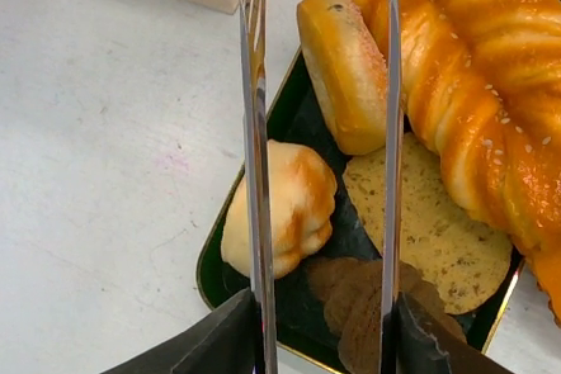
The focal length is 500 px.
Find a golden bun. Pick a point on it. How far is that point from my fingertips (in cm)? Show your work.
Where the fingertips would meet: at (324, 303), depth ≈ 14.9 cm
Golden bun: at (343, 70), depth ≈ 25.7 cm
Forward = object depth - fingertip depth = 25.7 - 14.9 = 10.8 cm
Right of the fingertips ≈ 0.5 cm
Down from the fingertips ≈ -10.9 cm
Straight-line distance = sqrt(forward^2 + right^2 + down^2) = sqrt(10.8^2 + 0.5^2 + (-10.9)^2) = 15.4 cm
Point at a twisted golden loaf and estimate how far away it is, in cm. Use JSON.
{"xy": [498, 102], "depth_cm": 25.0}
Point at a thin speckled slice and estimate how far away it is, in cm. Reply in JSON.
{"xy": [428, 235], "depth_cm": 29.2}
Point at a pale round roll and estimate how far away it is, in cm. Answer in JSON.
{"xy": [279, 206], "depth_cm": 25.4}
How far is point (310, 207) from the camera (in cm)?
26.2
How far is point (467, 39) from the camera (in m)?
0.260
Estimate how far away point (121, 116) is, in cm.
35.7
